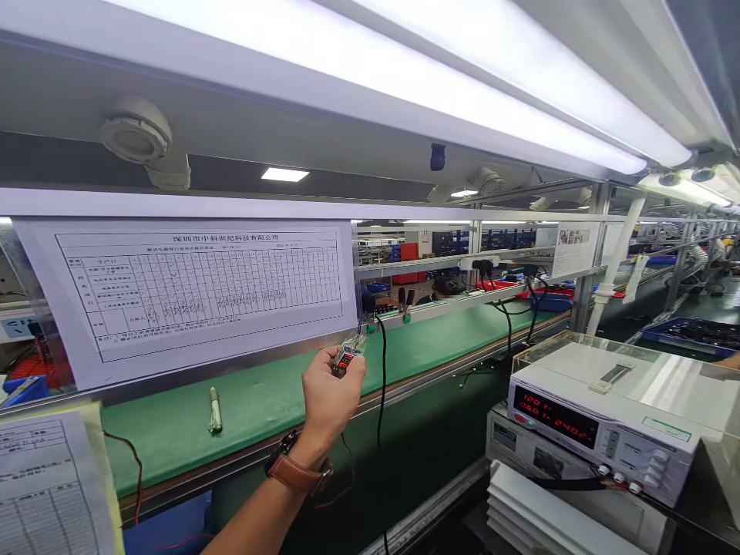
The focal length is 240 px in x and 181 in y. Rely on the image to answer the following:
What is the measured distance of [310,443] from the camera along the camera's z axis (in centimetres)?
24.3

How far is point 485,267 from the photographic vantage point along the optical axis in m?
0.79

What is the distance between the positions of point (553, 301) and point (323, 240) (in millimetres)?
993

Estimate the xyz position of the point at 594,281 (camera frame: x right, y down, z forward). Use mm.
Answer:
(876, 25, 1012)

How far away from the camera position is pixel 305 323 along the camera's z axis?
1.028ft

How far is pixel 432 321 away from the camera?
942 millimetres

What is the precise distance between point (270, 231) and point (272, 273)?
6.4 centimetres

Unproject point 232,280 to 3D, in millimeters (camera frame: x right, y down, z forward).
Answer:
(-155, 5, 260)

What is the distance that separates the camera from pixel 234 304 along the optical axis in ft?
0.88

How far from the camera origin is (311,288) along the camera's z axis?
0.31m

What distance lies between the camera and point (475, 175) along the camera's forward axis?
2.727 feet

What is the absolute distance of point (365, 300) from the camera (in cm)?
35.9

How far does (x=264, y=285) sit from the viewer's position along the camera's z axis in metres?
0.28

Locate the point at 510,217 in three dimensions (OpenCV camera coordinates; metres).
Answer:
(0.458, -0.260, 0.831)

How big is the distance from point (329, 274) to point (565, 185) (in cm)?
113.3
